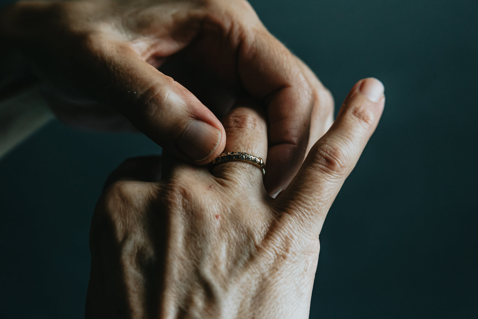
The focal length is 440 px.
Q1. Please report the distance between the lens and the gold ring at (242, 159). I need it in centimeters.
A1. 17.8 cm.

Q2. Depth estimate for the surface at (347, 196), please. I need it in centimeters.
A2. 23.6 cm.

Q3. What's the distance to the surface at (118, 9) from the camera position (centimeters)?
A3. 20.2 cm.

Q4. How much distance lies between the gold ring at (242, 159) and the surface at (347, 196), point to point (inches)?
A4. 3.3 in.

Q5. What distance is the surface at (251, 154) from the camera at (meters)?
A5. 0.182 m.

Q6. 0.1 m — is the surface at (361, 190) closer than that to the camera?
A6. No.

